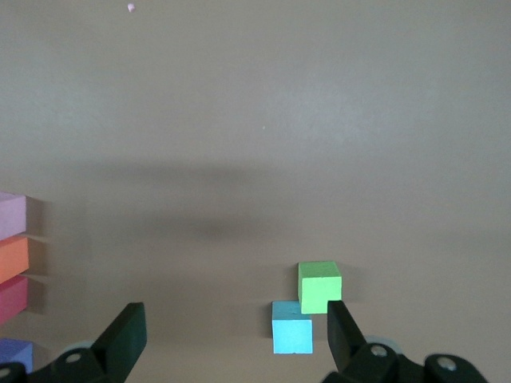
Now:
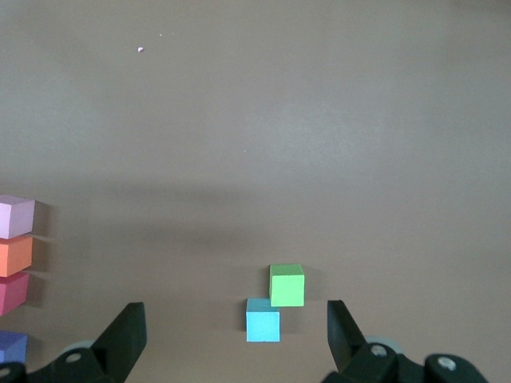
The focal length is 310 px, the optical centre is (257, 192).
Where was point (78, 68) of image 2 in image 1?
[60, 36]
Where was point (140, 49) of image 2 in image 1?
[130, 7]
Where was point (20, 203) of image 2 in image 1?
[8, 199]
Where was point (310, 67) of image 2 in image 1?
[343, 17]
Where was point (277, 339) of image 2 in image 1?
[310, 351]
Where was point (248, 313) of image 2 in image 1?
[275, 321]
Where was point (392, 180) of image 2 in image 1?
[448, 157]
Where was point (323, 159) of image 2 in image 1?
[361, 133]
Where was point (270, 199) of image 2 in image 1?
[296, 185]
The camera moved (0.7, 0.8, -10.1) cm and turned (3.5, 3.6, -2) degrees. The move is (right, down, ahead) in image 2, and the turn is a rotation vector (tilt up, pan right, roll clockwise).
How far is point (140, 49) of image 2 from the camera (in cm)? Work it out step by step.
Same point in image 1: (130, 7)
Lens distortion: small
Corrected for the turn = (130, 7) rotated by (-3.5, -3.6, 2) degrees = (118, 23)
Disparity in y = 23 - 49 = -26 px
Pixels from centre = 23 - 192 = -169 px
Depth = (focal length · move down - pixels from centre · move ahead) / disparity = (310 · 0.8 - (-169) · (-10.1)) / (-26) = (248 - 1706.9) / (-26) = -1458.9 / (-26) = 56.1 cm
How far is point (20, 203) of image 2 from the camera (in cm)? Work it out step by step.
Same point in image 1: (8, 199)
Lens distortion: small
Corrected for the turn = (8, 199) rotated by (-3.5, -3.6, 2) degrees = (-27, 209)
Disparity in x = -27 - 20 = -47 px
Pixels from centre = -27 - 257 = -284 px
Depth = (focal length · move right - pixels from centre · move ahead) / disparity = (310 · 0.7 - (-284) · (-10.1)) / (-47) = (217 - 2868.4) / (-47) = -2651.4 / (-47) = 56.4 cm
